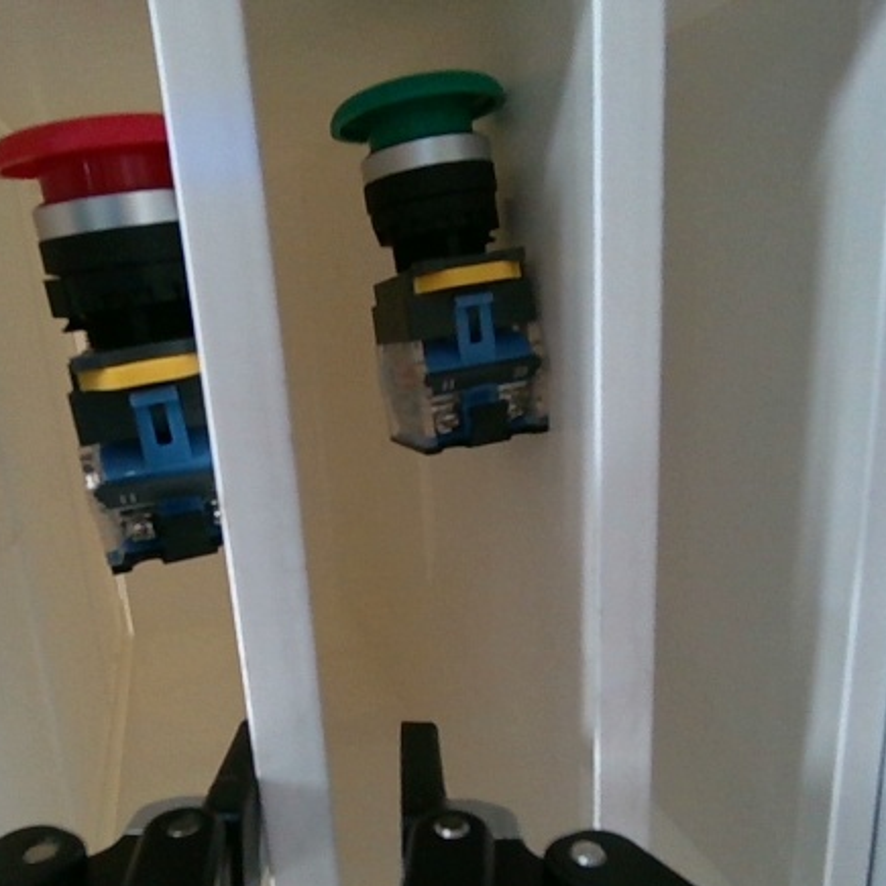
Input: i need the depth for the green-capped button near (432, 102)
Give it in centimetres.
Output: 16.1 cm from the camera.
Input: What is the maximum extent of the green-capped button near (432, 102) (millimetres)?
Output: Roughly 36 mm at its longest.
